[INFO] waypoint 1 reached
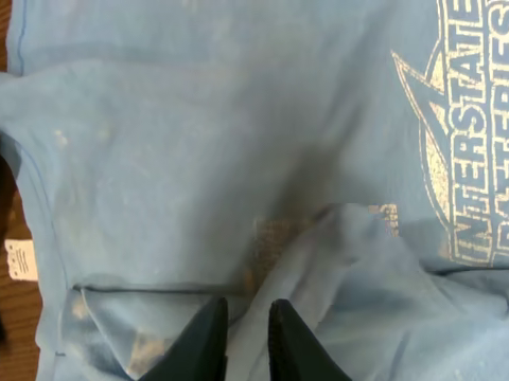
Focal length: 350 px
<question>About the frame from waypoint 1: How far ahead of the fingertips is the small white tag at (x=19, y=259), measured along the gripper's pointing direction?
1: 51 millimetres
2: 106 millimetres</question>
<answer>2</answer>
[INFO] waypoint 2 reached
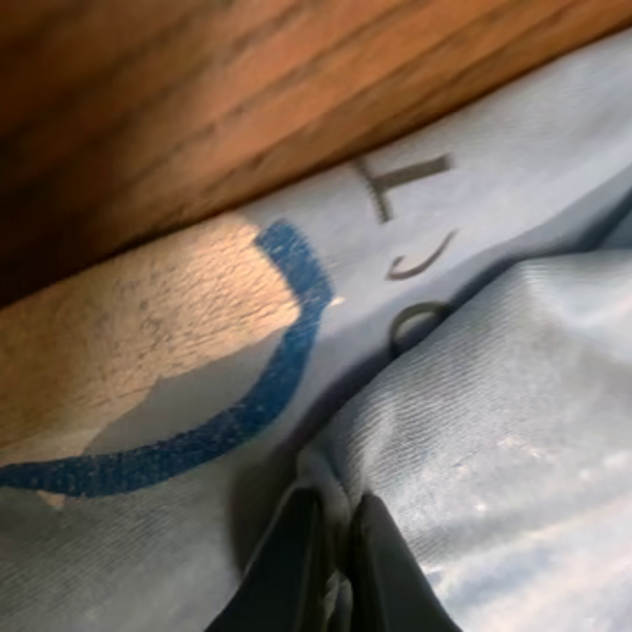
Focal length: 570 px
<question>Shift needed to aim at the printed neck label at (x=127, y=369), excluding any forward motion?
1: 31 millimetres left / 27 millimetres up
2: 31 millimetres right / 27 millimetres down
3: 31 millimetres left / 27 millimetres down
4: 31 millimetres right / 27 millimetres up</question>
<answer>1</answer>
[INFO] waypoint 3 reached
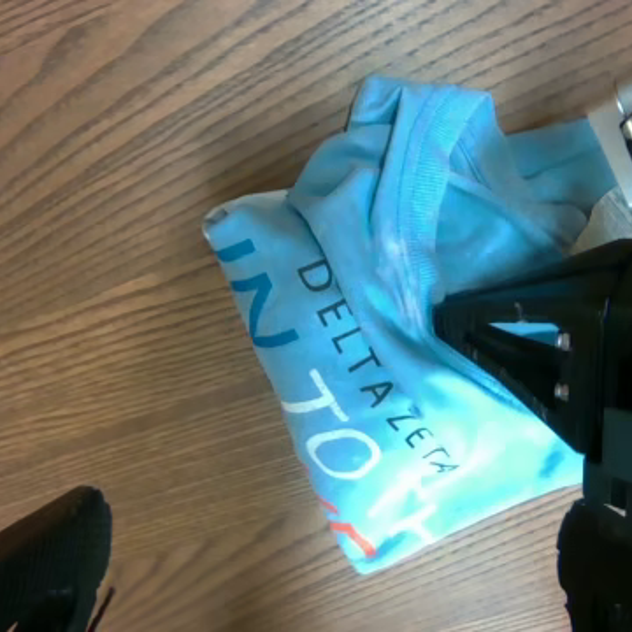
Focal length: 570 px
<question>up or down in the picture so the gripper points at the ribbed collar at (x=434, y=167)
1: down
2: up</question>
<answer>2</answer>
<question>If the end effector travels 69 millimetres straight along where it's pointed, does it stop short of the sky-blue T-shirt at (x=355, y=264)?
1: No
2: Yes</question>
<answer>2</answer>
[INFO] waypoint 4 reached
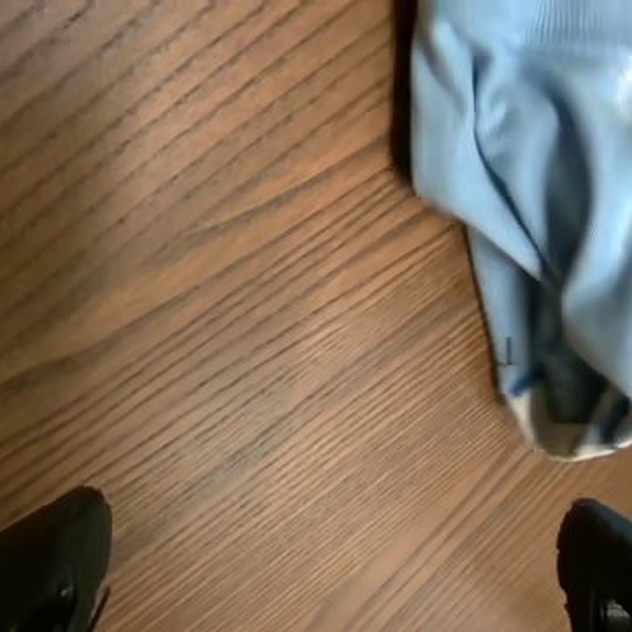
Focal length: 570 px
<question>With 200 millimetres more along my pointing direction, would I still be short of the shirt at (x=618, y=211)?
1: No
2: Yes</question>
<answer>1</answer>
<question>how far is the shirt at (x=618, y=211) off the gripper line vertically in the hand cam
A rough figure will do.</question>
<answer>19 millimetres up.</answer>
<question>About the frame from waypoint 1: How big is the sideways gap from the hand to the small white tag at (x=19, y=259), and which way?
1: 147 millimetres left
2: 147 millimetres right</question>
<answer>1</answer>
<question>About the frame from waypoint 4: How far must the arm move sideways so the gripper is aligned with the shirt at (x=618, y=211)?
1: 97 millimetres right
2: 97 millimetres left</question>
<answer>1</answer>
